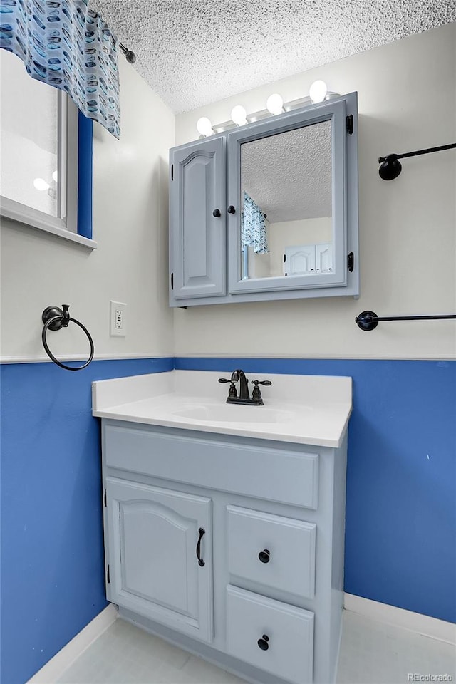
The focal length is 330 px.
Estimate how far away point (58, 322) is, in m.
1.03
